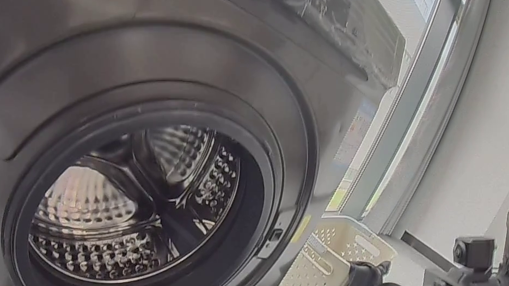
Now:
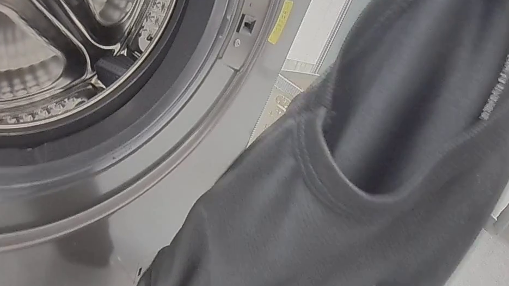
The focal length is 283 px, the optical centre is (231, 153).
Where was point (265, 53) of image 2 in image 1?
[287, 248]
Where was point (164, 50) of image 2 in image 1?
[218, 243]
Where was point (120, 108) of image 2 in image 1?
[183, 277]
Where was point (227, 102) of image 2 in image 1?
[257, 278]
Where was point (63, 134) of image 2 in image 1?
out of view
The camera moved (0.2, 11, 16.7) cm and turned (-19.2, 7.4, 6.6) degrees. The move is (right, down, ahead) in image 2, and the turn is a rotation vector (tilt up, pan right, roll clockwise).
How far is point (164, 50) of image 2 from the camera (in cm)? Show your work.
In image 1: (218, 243)
Lens distortion: too large to triangulate
Estimated depth: about 29.9 cm
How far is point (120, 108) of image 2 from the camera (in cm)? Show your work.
In image 1: (183, 277)
Lens distortion: too large to triangulate
Estimated depth: about 30.0 cm
